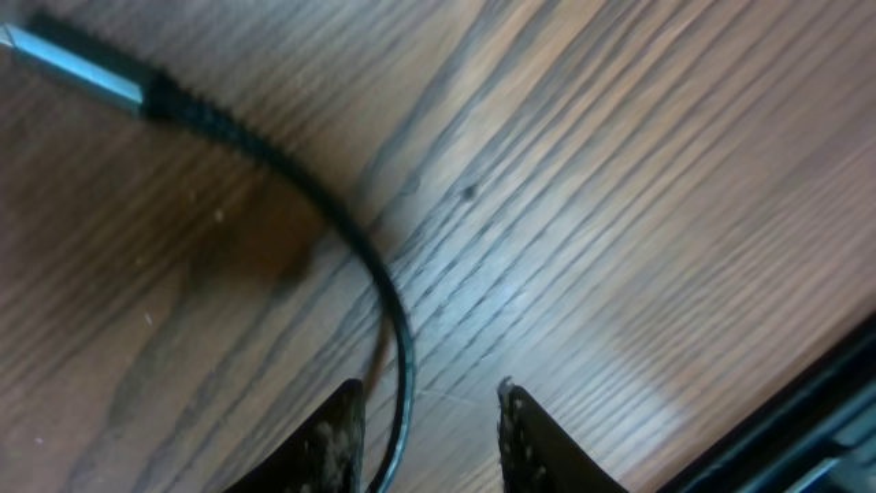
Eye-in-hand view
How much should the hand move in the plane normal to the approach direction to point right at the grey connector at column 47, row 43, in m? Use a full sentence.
To line the gripper up with the grey connector at column 47, row 43, it should move 0.076 metres to the left and 0.070 metres up.
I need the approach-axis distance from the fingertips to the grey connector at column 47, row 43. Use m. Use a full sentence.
For the fingertips to be even with the grey connector at column 47, row 43, the arm must advance 0.024 metres.
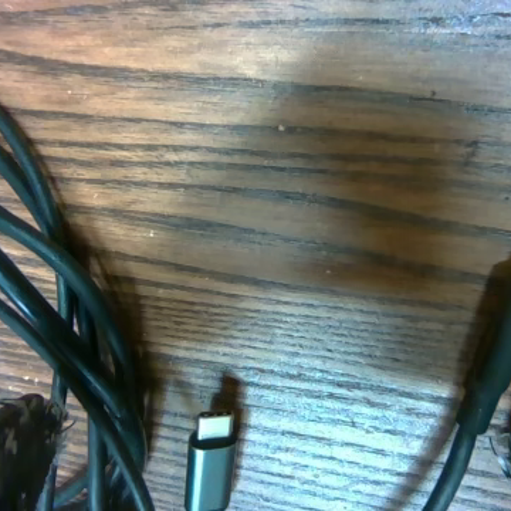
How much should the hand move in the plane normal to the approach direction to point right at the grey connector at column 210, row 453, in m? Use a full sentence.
To line the gripper up with the grey connector at column 210, row 453, it should move 0.019 metres to the left and 0.017 metres down.
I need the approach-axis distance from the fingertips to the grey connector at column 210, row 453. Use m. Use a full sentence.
For the fingertips to be even with the grey connector at column 210, row 453, the arm must advance 0.007 metres.
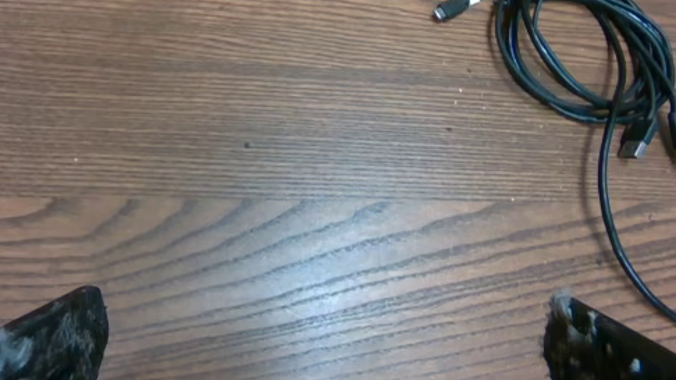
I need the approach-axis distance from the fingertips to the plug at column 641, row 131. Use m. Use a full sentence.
For the fingertips to be even with the plug at column 641, row 131, the arm must advance 0.209 metres.
